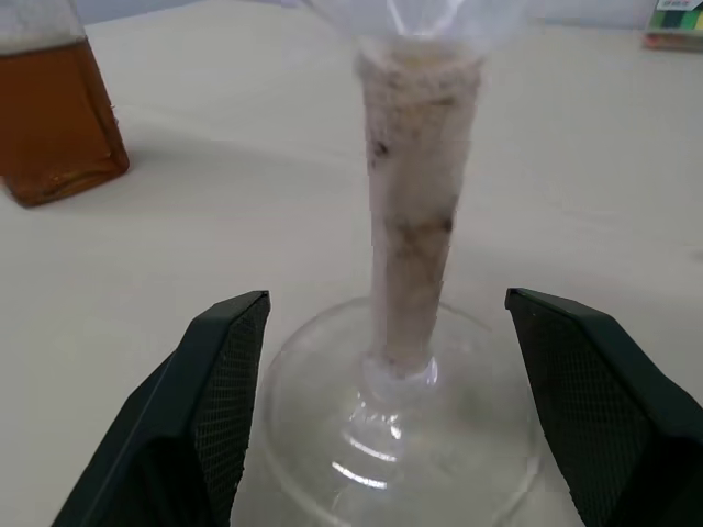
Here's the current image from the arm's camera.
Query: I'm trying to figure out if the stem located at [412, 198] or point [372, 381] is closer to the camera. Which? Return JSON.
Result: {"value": "stem located at [412, 198]"}
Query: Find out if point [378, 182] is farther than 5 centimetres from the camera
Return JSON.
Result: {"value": true}
